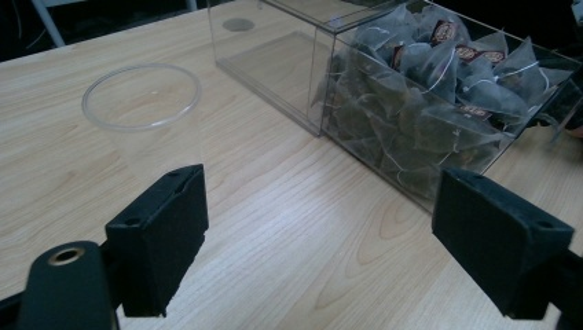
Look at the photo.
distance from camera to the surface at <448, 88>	21.8cm.
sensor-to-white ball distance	No white ball in view.
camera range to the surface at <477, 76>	22.1cm.
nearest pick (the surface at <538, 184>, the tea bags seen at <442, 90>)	The tea bags seen at <442, 90>.
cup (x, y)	<140, 96>
